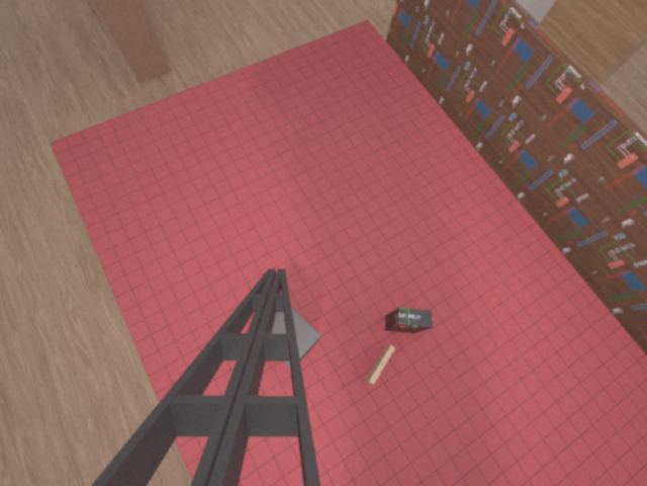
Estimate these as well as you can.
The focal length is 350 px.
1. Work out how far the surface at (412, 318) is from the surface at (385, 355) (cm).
7.9
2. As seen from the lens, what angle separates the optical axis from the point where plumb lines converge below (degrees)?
20
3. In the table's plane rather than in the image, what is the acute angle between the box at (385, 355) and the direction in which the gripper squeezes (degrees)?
55
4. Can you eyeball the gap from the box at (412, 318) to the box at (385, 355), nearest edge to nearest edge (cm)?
2.6
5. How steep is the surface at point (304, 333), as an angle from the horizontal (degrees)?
0
